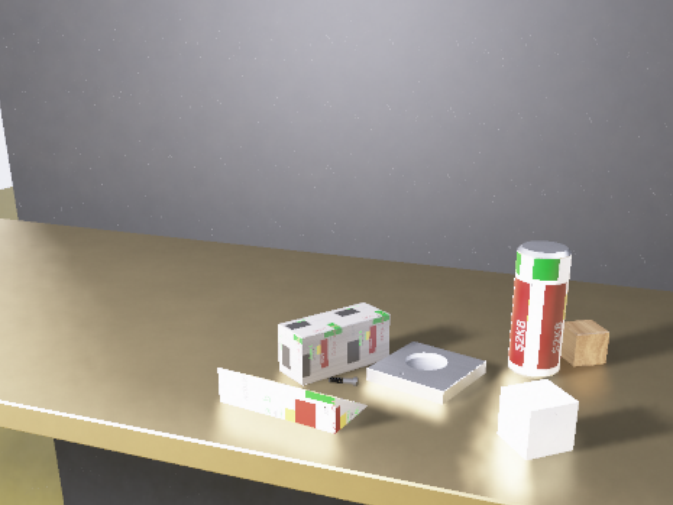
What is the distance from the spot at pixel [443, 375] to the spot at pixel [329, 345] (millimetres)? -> 118
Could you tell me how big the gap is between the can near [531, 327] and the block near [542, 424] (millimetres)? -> 94
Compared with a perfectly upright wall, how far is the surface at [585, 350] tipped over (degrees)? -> 0
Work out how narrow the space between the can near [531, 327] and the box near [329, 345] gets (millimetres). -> 127
